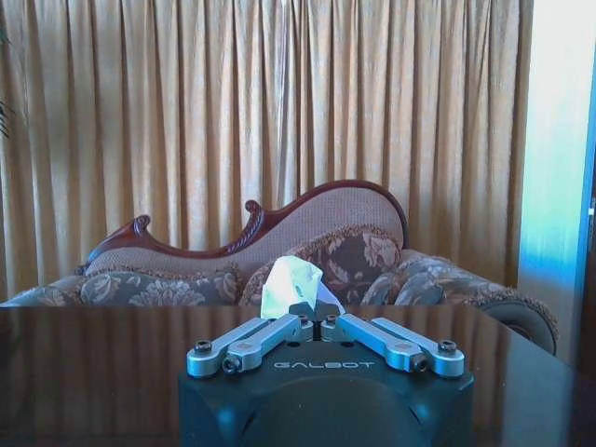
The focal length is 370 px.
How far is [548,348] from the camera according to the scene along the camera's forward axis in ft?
3.50

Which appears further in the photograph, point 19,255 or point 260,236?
point 19,255

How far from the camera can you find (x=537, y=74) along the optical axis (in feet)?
6.39

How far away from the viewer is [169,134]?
2318 millimetres

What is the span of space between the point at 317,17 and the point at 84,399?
2.48m

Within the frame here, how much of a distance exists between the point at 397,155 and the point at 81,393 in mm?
2321

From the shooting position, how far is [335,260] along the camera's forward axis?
161.3cm

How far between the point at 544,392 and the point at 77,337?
2.077 feet

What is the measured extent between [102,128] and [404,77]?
77.83 inches

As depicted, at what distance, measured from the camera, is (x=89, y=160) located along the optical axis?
91.45 inches

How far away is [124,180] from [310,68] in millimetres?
1407

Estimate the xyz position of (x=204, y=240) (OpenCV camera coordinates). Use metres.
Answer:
(-0.585, 0.094, 2.378)

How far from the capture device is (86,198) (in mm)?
2353

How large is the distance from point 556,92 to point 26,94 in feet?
9.89

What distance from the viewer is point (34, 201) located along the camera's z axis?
230.3 cm

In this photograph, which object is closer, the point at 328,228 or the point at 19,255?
the point at 328,228

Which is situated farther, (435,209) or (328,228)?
(435,209)

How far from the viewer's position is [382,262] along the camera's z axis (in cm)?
160.4

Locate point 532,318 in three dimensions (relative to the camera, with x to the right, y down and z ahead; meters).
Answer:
(0.691, 0.266, 1.049)

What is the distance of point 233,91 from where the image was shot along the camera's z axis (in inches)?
90.92

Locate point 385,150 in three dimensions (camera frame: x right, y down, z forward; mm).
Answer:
(609, -510, 2439)
